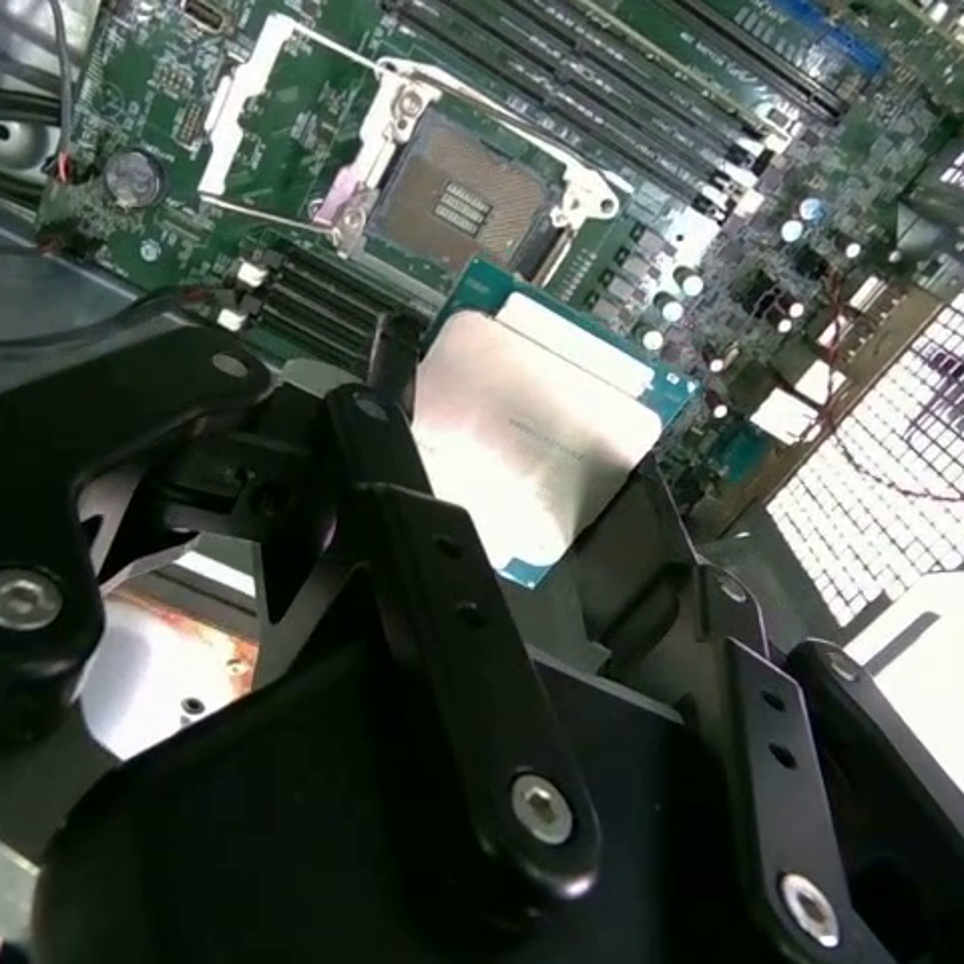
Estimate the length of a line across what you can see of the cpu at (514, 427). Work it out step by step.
True span ≈ 4.3 cm
Opposite edges: (418, 367), (615, 491)
Span in the image = √((615 - 418)² + (491 - 367)²) = 233 px
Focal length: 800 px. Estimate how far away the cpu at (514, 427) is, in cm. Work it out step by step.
Depth = focal length × true span / span in the image = 800 × 4.3 / 233 = 14.8 cm
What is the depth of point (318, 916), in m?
0.056
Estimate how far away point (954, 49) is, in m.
0.213
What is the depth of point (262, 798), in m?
0.062
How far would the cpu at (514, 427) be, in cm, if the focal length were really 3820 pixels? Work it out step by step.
Depth = focal length × true span / span in the image = 3820 × 4.3 / 233 = 70.5 cm
